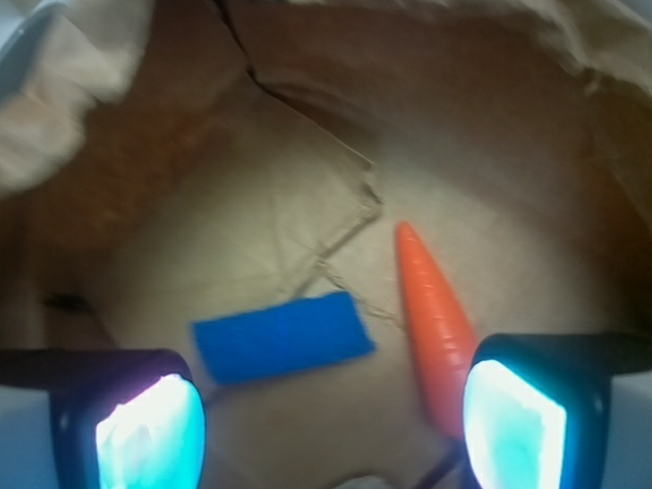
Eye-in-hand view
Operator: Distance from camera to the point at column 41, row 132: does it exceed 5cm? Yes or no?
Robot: yes
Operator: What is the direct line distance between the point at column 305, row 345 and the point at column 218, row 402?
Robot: 5.9cm
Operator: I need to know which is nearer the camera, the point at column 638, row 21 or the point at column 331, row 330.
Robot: The point at column 638, row 21 is nearer the lens.
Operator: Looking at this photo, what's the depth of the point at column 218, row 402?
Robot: Roughly 16.1cm from the viewpoint.
